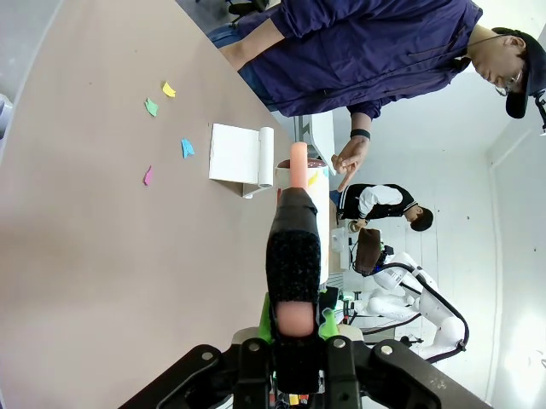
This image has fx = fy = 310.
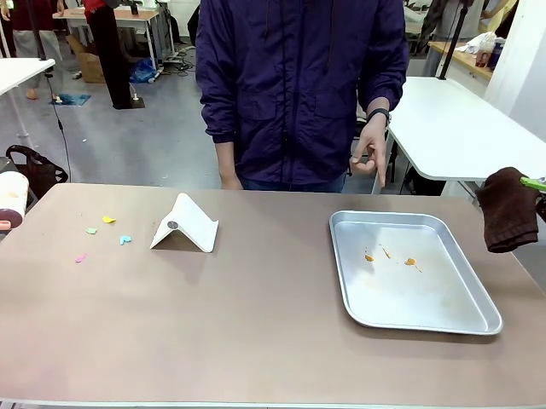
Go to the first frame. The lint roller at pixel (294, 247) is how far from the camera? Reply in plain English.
The lint roller at pixel (294, 247) appears at a camera distance of 0.092 metres.
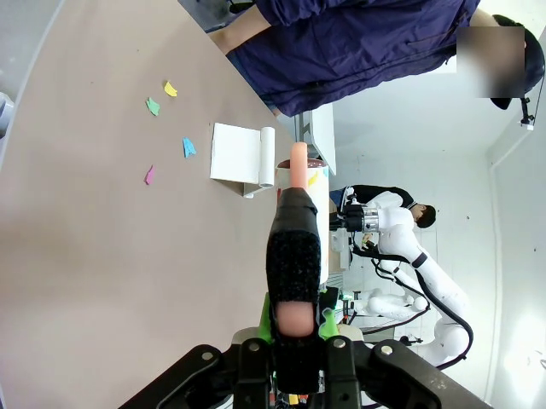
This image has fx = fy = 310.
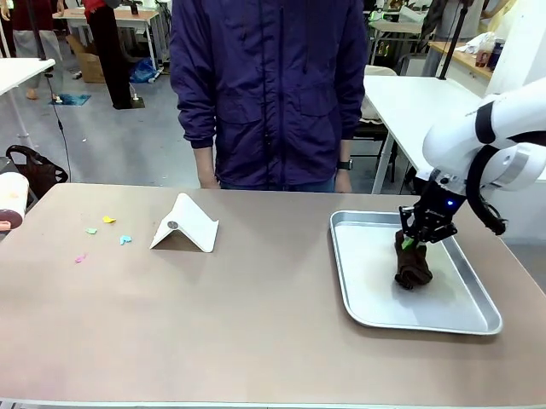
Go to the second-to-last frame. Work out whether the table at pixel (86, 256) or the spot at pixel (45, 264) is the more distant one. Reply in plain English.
Given the table at pixel (86, 256) and the spot at pixel (45, 264), the farther one from the lens is the table at pixel (86, 256).
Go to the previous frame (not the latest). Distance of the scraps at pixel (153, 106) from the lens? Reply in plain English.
The scraps at pixel (153, 106) is at a depth of 0.376 metres.
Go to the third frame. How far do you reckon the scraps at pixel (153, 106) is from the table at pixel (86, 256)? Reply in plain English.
The straight-line distance between the scraps at pixel (153, 106) and the table at pixel (86, 256) is 0.214 metres.
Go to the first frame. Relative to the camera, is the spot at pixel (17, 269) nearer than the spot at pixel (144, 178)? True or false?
true
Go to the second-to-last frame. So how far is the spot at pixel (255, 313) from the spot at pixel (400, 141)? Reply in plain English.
Going straight from the spot at pixel (255, 313) to the spot at pixel (400, 141) covers 3.543 metres.
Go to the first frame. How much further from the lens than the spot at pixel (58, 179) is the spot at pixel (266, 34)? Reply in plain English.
From the viewpoint, the spot at pixel (266, 34) is farther than the spot at pixel (58, 179) by approximately 0.458 metres.
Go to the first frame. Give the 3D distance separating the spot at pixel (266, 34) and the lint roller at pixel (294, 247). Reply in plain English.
The lint roller at pixel (294, 247) lies at a distance from the spot at pixel (266, 34) of about 0.765 metres.
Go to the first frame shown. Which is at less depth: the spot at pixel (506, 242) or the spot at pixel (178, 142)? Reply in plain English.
Of the spot at pixel (506, 242) and the spot at pixel (178, 142), the one in front from the camera's view is the spot at pixel (178, 142).
